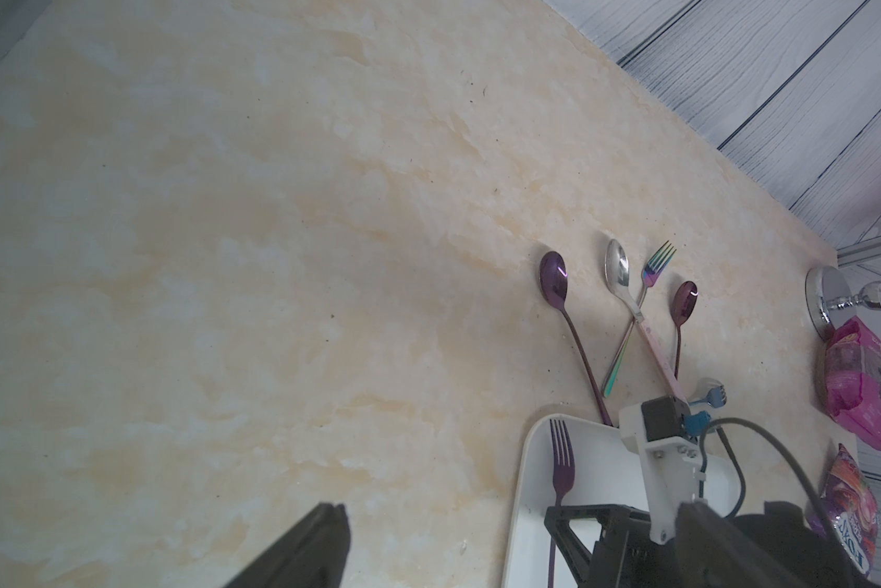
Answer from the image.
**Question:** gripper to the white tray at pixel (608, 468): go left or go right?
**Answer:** right

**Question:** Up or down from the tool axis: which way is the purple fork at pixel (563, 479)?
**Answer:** down

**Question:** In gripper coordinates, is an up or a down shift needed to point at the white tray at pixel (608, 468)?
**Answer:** down

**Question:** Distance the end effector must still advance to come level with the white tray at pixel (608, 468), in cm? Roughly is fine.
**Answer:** 18 centimetres

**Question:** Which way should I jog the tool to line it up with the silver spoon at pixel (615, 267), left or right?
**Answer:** right

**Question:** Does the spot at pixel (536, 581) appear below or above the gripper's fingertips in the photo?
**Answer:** below

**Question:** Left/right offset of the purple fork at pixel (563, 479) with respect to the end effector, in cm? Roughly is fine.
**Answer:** right: 6 centimetres

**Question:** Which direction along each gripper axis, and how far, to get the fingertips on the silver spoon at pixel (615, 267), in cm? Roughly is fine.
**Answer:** right: 14 centimetres / down: 6 centimetres / forward: 32 centimetres

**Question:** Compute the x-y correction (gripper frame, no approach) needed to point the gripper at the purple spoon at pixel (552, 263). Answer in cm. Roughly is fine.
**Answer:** right: 6 centimetres / down: 4 centimetres

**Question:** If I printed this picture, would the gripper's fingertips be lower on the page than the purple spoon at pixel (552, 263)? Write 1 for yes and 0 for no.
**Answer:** 1

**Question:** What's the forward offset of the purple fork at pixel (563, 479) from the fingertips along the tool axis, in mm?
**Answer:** 154 millimetres

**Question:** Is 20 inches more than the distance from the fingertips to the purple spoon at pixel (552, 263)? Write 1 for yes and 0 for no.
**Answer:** 1

